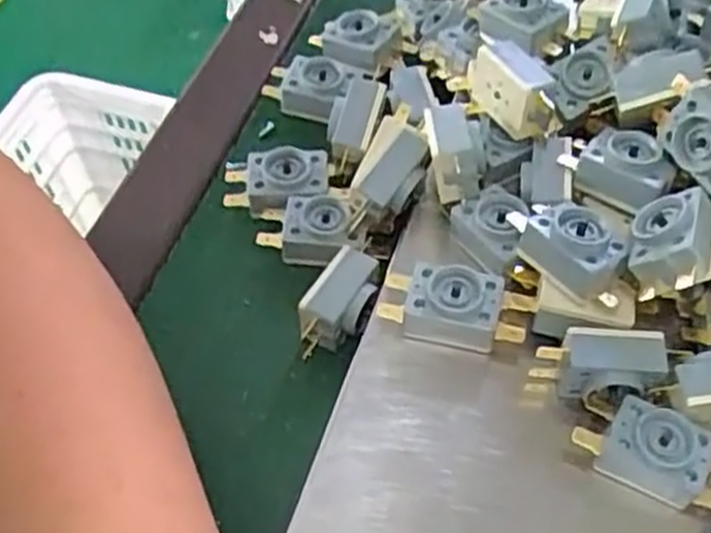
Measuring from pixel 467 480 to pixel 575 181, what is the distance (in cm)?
13.2

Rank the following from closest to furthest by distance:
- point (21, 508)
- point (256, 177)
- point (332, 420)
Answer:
point (21, 508) < point (332, 420) < point (256, 177)

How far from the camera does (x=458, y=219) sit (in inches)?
13.48

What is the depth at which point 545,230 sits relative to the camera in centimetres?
30.6

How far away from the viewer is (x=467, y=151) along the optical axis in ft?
1.068

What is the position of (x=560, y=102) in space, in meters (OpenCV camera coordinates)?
(0.091, -0.073, 0.356)

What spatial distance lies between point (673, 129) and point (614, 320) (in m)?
0.082

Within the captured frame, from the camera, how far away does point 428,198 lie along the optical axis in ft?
1.210

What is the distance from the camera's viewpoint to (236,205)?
0.392 meters

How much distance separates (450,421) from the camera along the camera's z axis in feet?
0.994

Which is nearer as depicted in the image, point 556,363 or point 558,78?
point 556,363

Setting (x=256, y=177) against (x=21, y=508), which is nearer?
(x=21, y=508)

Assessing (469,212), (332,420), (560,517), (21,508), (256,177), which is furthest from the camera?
(256,177)

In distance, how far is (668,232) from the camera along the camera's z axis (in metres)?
0.282

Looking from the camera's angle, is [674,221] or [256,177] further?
[256,177]

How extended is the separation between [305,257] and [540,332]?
0.372 ft

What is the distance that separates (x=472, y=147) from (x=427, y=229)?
4.8cm

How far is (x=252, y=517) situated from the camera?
303 mm

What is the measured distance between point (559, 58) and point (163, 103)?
91.2 centimetres

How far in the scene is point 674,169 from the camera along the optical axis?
1.026ft

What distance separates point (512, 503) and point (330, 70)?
242 mm

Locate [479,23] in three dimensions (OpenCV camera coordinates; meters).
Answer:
(0.061, -0.119, 0.401)

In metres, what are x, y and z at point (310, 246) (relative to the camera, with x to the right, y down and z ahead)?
(-0.019, -0.008, 0.365)
